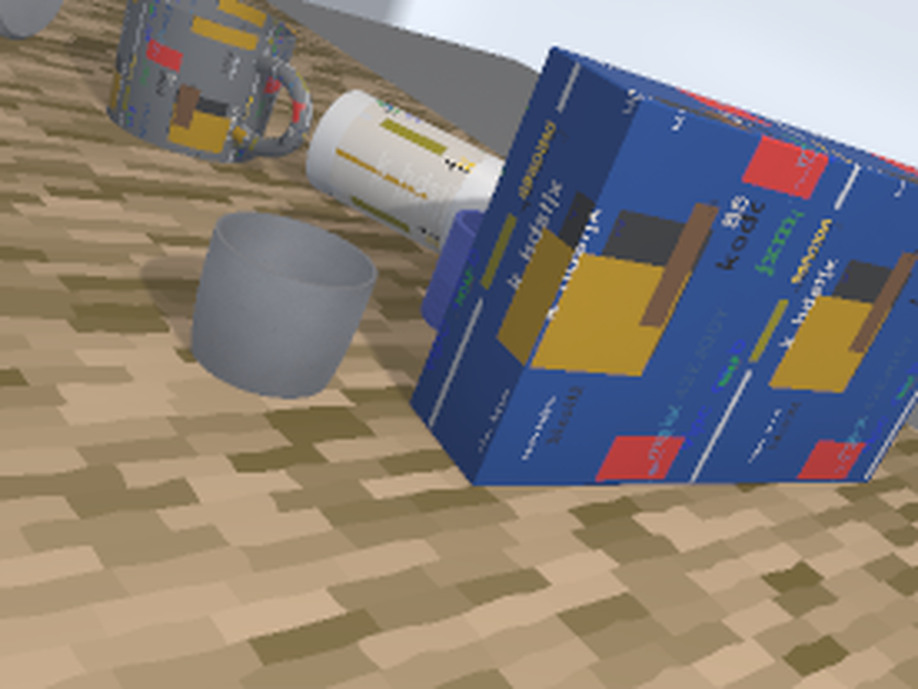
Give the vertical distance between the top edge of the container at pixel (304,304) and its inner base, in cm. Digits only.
4.0
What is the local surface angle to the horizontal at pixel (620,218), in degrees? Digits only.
90
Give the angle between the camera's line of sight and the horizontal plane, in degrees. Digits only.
23
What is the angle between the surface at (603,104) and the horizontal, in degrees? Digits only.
89
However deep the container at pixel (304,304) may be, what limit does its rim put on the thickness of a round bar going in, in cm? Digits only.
5.3
